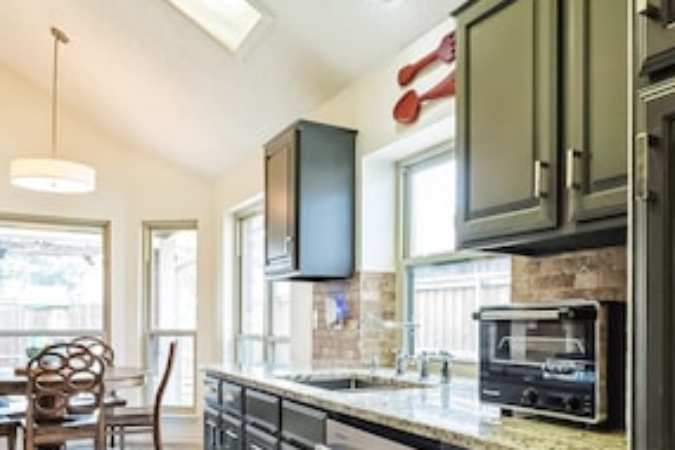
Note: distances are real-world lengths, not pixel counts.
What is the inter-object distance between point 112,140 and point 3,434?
9.78ft

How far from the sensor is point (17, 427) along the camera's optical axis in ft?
15.0

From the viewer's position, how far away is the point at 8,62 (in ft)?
20.5

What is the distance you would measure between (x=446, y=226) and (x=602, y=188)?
166 cm

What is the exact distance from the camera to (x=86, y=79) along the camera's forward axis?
5.69 meters

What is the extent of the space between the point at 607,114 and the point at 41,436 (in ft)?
13.5

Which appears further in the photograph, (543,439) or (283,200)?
(283,200)

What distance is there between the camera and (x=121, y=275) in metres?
6.50

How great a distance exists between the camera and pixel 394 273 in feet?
11.5

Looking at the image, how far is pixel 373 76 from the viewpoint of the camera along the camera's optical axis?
3.52 metres

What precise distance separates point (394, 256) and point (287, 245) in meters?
0.60

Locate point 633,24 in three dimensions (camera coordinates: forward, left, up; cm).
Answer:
(103, -49, 33)

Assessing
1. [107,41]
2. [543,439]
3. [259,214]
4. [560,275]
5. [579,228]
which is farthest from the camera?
[259,214]

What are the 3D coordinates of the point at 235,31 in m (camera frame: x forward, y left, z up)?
(4.03, 0.54, 1.08)

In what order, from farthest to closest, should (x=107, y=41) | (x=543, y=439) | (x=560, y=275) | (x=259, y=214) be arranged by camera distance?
1. (x=259, y=214)
2. (x=107, y=41)
3. (x=560, y=275)
4. (x=543, y=439)

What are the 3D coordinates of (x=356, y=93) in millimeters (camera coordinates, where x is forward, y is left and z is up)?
(3694, -141, 706)

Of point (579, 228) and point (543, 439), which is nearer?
point (543, 439)

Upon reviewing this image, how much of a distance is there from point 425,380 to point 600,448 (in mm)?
1619

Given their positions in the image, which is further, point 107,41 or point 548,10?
point 107,41

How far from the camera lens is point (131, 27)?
14.4 feet

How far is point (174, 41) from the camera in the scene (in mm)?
4285

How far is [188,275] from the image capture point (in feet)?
21.6

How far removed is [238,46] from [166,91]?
1183 mm
